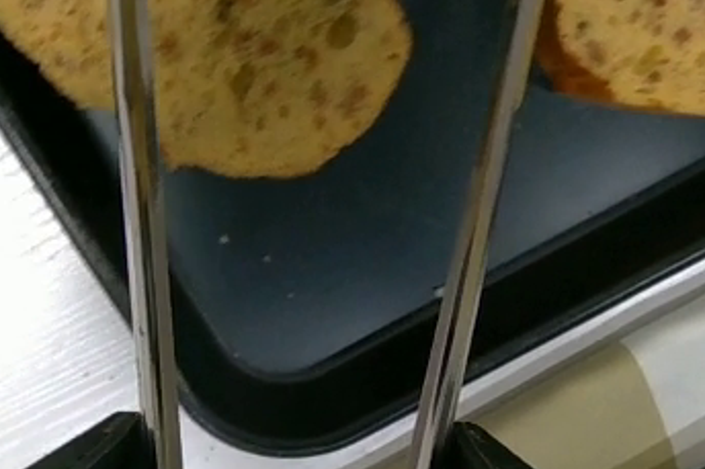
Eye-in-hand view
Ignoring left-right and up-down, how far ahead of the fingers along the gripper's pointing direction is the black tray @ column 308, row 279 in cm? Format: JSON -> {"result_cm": 8.6}
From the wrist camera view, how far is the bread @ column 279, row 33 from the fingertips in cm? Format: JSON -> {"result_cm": 9.3}
